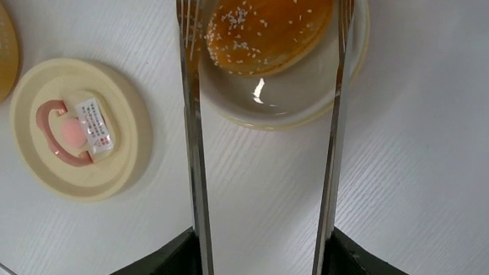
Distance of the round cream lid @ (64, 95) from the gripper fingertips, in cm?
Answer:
21 cm
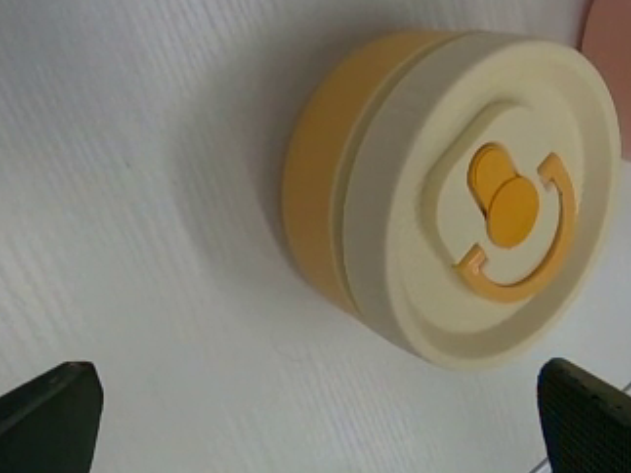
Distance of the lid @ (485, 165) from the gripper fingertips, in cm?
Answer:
12 cm
